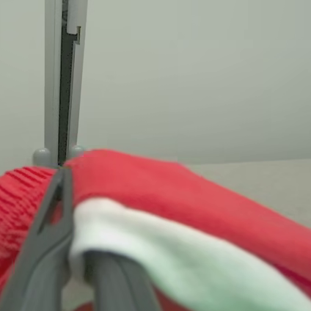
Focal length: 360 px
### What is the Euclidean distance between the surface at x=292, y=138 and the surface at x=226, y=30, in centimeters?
about 38.0 cm

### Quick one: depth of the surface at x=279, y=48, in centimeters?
about 84.8 cm

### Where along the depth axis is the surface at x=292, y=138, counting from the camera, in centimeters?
about 101.5 cm

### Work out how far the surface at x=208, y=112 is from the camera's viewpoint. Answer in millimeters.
about 868 mm

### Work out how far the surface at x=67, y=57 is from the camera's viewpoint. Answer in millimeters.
about 681 mm

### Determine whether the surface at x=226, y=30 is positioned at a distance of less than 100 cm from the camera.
yes

